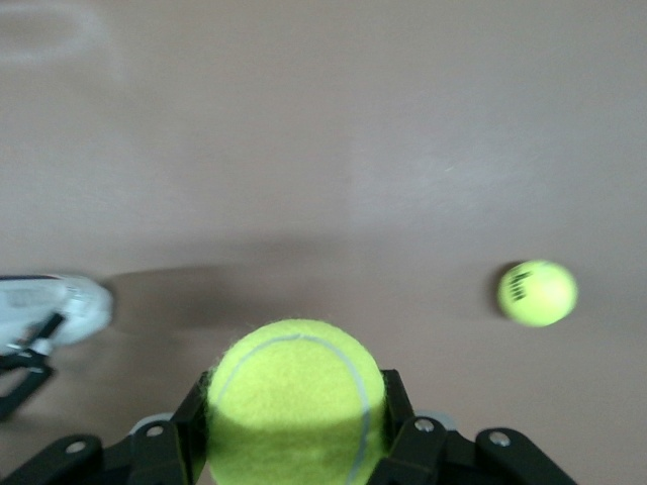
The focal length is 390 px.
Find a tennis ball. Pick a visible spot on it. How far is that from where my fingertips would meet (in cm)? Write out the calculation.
Where the fingertips would meet: at (300, 386), depth ≈ 16.4 cm
Tennis ball: at (297, 394), depth ≈ 11.2 cm
Forward = object depth - fingertip depth = 11.2 - 16.4 = -5.2 cm
Right of the fingertips ≈ 0.3 cm
Down from the fingertips ≈ -1.7 cm
Straight-line distance = √(forward² + right² + down²) = √((-5.2)² + 0.3² + (-1.7)²) = 5.5 cm
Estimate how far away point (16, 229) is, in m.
0.492
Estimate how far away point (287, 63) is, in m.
0.443
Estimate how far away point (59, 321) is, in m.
0.393
